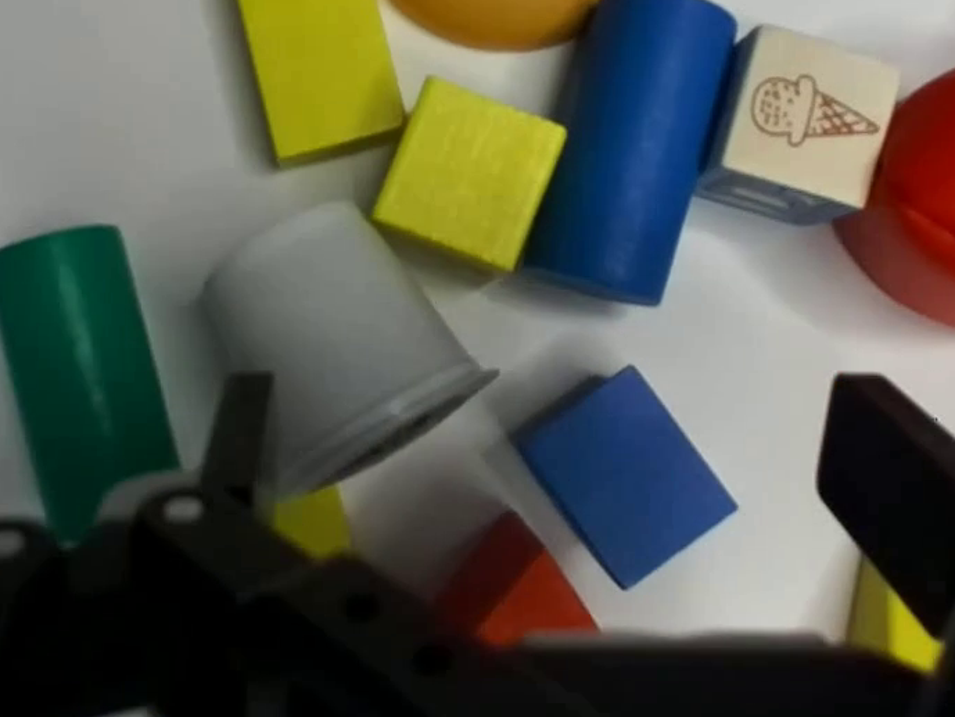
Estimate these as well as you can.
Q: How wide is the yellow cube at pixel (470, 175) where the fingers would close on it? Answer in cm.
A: about 3.2 centimetres
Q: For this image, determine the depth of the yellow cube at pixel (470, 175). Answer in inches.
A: about 8.3 inches
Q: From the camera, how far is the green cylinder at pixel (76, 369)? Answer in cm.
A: about 19.8 centimetres
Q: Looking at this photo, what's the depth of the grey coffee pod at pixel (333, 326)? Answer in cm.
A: about 18.5 centimetres
